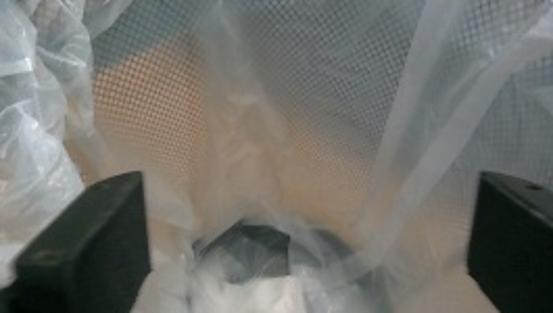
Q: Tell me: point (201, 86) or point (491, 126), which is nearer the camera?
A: Point (491, 126).
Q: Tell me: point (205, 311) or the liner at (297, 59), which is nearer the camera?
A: The liner at (297, 59).
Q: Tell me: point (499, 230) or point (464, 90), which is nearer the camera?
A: Point (499, 230).
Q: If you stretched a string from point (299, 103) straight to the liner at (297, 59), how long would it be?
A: 3.2 cm.
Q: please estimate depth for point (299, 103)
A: 25.9 cm.
